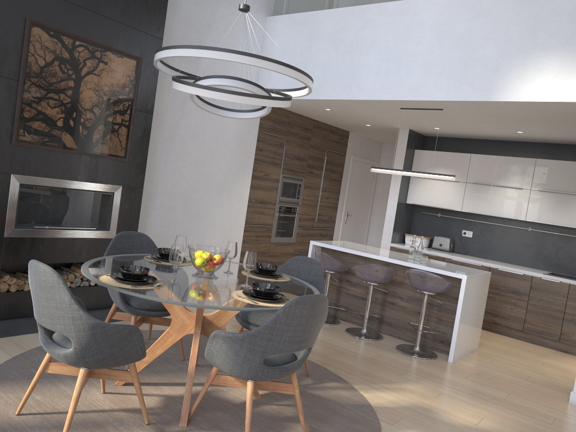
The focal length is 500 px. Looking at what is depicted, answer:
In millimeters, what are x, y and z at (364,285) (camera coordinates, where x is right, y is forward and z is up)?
(862, 5600, -780)

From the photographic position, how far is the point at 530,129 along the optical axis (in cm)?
574

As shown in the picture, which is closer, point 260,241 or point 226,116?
point 226,116

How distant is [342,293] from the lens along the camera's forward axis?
5.77m

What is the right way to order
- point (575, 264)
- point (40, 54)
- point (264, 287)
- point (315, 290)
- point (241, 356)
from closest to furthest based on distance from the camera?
point (241, 356) → point (264, 287) → point (315, 290) → point (40, 54) → point (575, 264)

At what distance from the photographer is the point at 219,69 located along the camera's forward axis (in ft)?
19.5

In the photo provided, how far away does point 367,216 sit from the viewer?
365 inches

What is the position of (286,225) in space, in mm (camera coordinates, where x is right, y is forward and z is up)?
(-38, 13333, -263)

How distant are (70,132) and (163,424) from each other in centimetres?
267

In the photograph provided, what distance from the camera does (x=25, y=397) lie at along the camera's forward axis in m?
2.66

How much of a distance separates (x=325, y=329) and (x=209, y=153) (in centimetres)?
249

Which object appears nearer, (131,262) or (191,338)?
(131,262)

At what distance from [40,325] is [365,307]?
3.42 metres

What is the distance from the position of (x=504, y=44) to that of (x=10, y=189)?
447cm

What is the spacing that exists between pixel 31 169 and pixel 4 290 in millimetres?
1014

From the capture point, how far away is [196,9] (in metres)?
5.54

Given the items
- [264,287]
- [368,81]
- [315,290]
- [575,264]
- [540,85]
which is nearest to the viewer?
[264,287]

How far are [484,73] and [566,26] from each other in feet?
2.43

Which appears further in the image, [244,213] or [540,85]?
[244,213]

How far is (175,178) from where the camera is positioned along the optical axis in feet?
18.6

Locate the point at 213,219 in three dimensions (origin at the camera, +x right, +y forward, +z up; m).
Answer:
(-0.93, 6.22, -0.04)

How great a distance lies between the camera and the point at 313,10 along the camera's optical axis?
6.09m

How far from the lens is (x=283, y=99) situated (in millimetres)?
3003
